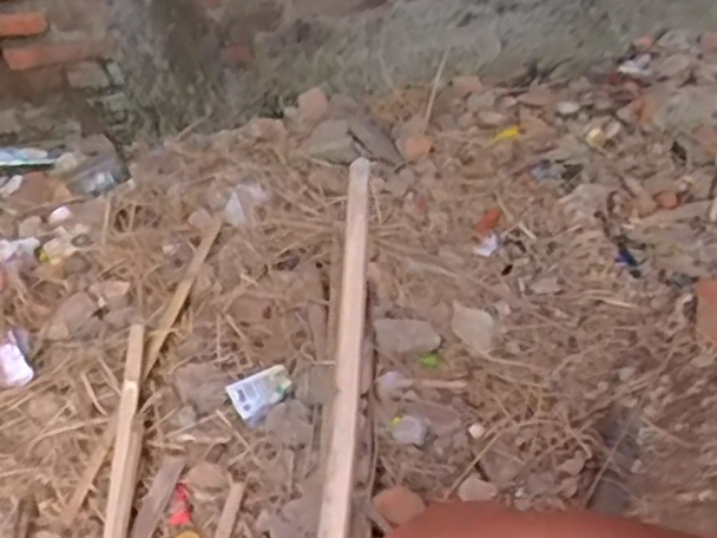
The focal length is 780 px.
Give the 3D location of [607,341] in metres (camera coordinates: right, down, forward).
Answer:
(0.391, 0.114, 1.194)

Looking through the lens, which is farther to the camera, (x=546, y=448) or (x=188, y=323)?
(x=188, y=323)

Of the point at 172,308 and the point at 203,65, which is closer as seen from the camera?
the point at 172,308

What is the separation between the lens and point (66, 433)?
3.563ft

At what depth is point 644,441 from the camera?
1041 mm

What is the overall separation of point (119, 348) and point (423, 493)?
20.29 inches

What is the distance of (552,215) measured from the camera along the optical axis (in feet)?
4.512

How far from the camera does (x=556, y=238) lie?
1341mm

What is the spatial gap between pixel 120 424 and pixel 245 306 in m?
0.274

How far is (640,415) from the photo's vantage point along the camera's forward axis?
3.557 ft

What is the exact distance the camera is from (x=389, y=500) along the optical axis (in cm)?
93.2

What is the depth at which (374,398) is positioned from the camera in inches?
42.49

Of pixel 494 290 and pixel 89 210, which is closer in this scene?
pixel 494 290

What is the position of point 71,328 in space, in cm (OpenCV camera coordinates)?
(-44.9, 9.4, 124.8)

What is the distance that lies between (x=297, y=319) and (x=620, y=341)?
0.506 m

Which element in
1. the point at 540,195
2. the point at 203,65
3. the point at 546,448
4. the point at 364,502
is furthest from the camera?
the point at 203,65

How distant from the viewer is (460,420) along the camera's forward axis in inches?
41.62

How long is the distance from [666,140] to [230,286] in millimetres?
937

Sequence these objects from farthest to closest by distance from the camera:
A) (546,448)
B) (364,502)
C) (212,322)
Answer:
(212,322) > (546,448) > (364,502)

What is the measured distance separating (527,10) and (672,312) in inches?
37.87

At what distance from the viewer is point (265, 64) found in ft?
5.667

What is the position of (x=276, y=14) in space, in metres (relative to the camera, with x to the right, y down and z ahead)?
(-0.174, -0.541, 1.678)

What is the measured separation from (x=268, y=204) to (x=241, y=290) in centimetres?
23.0
